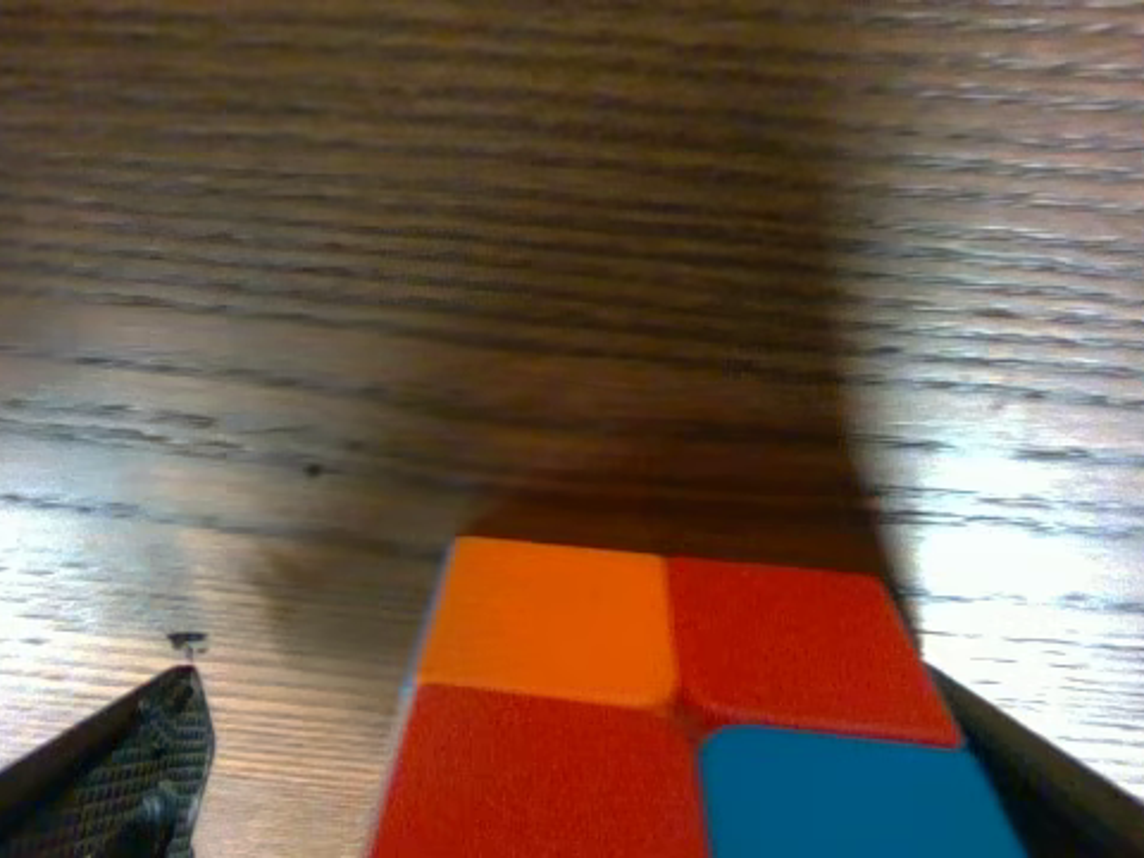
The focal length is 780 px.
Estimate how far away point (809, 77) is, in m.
0.069
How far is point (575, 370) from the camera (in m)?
0.082
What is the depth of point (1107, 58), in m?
0.066
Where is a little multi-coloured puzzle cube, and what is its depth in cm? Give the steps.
Position in the image: (678, 706)
Edges: (408, 698), (937, 698)
Apparent size = 937 − 408 = 529 px
Physical size ≈ 4.9 cm
Distance from the camera = focal length × physical size / apparent size = 780 × 4.9 / 529 = 7.2 cm
